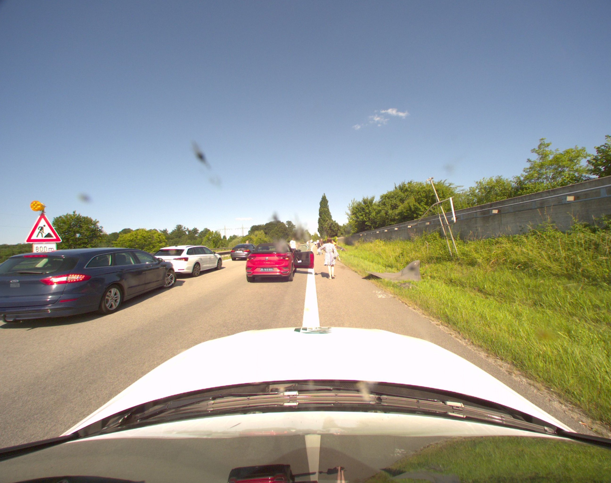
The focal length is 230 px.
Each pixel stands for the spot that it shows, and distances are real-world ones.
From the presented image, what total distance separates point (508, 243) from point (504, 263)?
1.07m

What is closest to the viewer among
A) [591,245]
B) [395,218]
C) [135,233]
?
[591,245]

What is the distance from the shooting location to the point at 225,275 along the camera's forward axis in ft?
35.2

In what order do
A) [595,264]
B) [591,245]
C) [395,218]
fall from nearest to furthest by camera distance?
1. [595,264]
2. [591,245]
3. [395,218]

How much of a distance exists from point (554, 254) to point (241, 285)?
29.5 ft

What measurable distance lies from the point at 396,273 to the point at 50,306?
11109 millimetres

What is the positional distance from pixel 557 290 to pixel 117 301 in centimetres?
999

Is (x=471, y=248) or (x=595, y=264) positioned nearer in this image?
(x=595, y=264)

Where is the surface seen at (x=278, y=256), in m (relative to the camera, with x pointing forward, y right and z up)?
(8.50, -1.16, -0.59)

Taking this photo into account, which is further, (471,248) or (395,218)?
(395,218)

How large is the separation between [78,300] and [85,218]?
39059 millimetres

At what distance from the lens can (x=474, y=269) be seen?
25.7 feet

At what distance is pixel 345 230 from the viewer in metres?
53.8

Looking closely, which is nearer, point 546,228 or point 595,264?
point 595,264

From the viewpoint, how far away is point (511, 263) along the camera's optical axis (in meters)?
6.99

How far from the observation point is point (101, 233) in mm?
33599

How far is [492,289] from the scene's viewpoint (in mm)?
6373

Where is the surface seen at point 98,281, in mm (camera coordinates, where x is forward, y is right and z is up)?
(4863, -4484, -858)

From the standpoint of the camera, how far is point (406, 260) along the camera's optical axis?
41.8ft

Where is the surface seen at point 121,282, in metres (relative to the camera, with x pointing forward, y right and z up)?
(5.45, -4.49, -1.00)

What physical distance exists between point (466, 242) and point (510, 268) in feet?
13.8

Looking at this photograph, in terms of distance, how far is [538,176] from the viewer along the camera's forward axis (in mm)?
9251

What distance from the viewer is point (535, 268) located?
5997 mm
